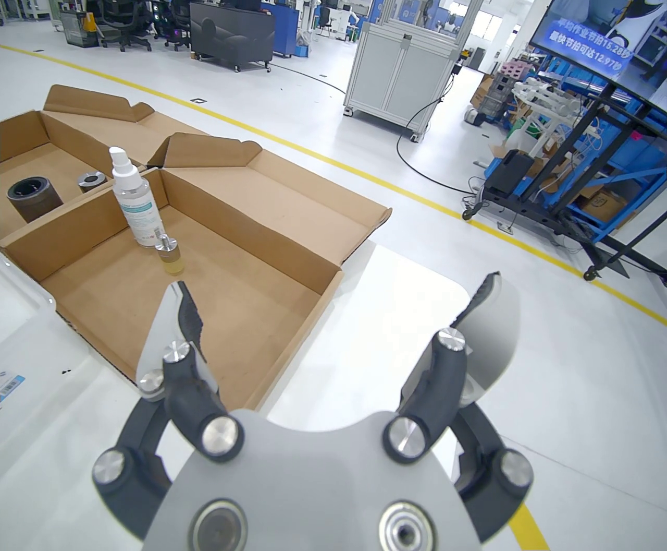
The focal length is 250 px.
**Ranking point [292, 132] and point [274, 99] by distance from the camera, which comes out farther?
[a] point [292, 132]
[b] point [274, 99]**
b

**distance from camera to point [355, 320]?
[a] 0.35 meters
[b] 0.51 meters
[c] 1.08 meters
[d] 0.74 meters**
a

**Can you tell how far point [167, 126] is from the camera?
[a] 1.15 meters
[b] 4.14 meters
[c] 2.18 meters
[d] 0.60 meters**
d

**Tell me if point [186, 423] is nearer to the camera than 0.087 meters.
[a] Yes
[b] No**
a

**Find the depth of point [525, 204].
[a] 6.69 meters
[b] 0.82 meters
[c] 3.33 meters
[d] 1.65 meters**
d

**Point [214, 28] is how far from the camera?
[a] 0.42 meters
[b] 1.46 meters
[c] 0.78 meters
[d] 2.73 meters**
d

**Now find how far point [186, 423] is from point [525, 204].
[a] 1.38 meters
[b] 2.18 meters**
b

